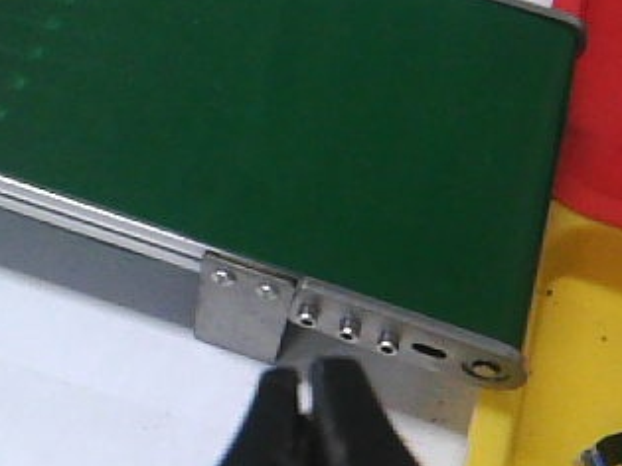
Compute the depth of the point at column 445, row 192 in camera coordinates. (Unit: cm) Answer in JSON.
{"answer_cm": 34.5}

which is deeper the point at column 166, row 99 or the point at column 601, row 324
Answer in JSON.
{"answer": "point at column 601, row 324"}

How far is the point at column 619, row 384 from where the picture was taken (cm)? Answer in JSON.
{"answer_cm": 39.3}

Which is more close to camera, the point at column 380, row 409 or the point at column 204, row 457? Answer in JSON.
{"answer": "point at column 380, row 409"}

